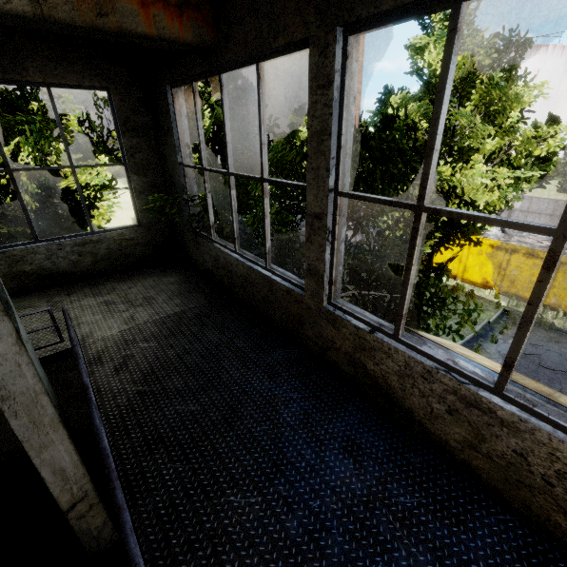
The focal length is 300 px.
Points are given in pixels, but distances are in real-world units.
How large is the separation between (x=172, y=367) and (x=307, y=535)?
2.55 metres

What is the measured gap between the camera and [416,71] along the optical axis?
41.8 feet

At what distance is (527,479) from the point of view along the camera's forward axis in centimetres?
226

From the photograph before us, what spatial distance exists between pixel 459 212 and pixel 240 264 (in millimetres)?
3544

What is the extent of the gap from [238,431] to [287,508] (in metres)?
0.90

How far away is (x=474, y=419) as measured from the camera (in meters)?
2.48

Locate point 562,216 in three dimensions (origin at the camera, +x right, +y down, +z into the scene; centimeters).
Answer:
(164, -39, 175)

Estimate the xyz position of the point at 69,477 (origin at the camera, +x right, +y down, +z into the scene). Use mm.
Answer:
(-3230, 2934, 4663)

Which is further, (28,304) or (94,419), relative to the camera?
(28,304)

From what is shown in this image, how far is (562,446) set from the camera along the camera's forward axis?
2.01 metres

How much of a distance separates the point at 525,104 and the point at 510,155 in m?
2.05

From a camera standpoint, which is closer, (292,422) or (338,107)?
(338,107)

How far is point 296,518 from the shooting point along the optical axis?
2.43 meters

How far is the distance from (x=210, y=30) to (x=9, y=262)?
532cm

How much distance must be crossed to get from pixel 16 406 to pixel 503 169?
439 inches

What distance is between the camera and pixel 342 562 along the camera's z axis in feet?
7.12

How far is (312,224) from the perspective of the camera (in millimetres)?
3409

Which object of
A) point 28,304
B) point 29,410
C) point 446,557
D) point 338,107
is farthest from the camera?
point 28,304

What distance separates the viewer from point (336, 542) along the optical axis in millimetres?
2280

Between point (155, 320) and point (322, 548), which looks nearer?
point (322, 548)

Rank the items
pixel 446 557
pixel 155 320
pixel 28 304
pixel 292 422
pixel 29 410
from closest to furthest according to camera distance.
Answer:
pixel 446 557 < pixel 292 422 < pixel 29 410 < pixel 155 320 < pixel 28 304

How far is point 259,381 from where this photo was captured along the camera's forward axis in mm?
3812

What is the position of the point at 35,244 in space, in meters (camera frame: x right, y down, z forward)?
(-4.72, -0.75, 5.94)
